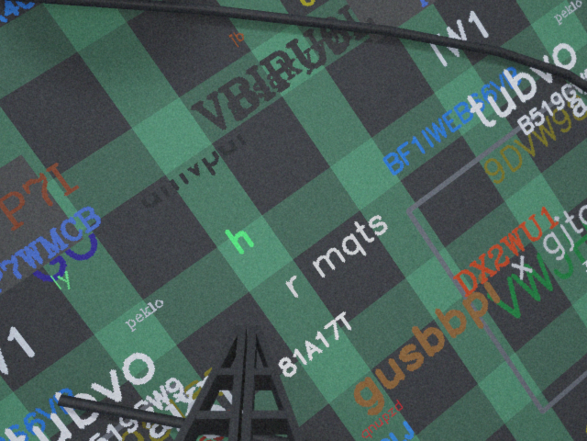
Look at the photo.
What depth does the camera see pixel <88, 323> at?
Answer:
Pixel <88, 323> is at a depth of 17.4 cm.
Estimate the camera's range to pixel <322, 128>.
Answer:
Looking through the camera, pixel <322, 128> is about 19.1 cm away.
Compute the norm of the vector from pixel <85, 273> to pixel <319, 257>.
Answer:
The 3D distance between pixel <85, 273> and pixel <319, 257> comes to 8.4 cm.
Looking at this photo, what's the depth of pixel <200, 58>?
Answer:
From where the picture was taken, pixel <200, 58> is about 18.3 cm away.
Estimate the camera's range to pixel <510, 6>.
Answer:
From the viewpoint of this photo, pixel <510, 6> is 20.6 cm away.
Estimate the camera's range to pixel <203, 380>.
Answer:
By my estimate, pixel <203, 380> is 18.1 cm from the camera.
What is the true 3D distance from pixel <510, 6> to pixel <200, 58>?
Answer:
Going straight from pixel <510, 6> to pixel <200, 58> covers 12.8 cm.
